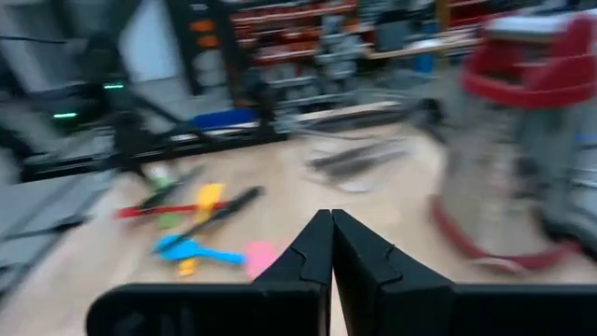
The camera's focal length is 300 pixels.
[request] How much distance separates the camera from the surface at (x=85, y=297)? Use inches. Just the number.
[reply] 15.1
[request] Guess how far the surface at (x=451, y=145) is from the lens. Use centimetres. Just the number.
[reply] 37.5
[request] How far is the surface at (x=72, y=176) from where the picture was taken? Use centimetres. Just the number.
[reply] 73.2
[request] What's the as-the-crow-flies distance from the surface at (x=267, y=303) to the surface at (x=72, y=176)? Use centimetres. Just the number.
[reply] 89.2
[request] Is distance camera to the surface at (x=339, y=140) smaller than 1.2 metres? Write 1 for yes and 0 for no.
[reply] 1
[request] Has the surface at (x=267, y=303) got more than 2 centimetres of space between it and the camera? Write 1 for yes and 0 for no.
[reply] 1
